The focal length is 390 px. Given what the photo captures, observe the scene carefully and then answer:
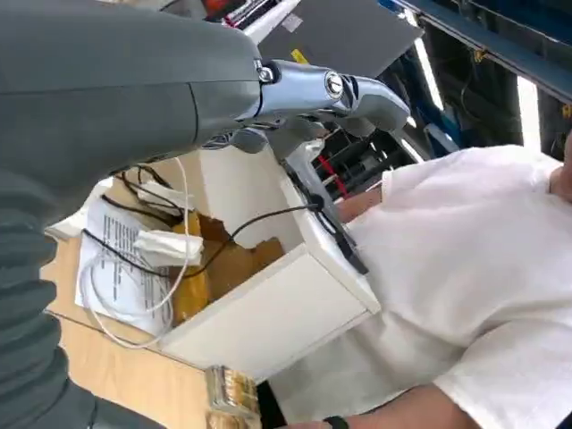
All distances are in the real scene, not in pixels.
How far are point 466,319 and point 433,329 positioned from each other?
0.156 ft

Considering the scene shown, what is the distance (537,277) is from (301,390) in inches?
15.97

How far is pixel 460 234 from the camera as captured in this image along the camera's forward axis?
1.903 feet

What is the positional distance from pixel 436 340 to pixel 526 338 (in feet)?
0.413

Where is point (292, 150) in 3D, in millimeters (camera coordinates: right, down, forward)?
(10, -87, 532)

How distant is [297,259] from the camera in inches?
18.05

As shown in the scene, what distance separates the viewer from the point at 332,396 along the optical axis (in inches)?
24.69

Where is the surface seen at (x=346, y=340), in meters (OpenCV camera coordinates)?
(0.101, 0.208, 0.637)

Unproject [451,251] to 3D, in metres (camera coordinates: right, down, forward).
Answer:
(0.252, 0.056, 0.575)

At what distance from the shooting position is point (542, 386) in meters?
0.438

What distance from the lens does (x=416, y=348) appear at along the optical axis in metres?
0.571

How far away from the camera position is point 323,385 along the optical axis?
2.087 ft

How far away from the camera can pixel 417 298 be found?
1.888 ft

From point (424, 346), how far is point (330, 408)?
0.189m

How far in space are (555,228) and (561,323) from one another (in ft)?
0.446

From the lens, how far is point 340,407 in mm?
621

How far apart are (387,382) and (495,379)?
185 millimetres

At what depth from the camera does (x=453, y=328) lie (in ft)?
1.773
